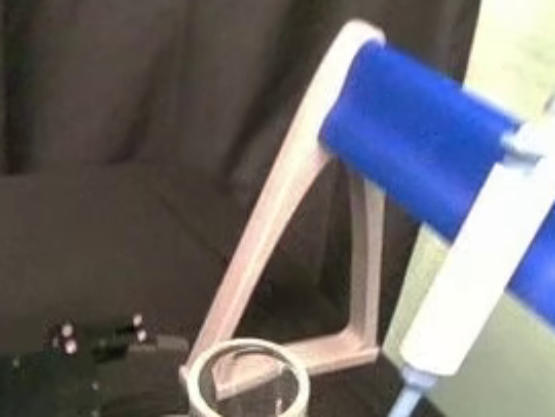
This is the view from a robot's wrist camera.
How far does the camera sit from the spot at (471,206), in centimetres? 41.9
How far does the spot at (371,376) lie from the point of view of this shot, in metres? 0.648
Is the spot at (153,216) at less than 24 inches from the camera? No
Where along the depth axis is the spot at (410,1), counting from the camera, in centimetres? 84.0
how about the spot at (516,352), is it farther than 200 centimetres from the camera No
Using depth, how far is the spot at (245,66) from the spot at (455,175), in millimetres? 463
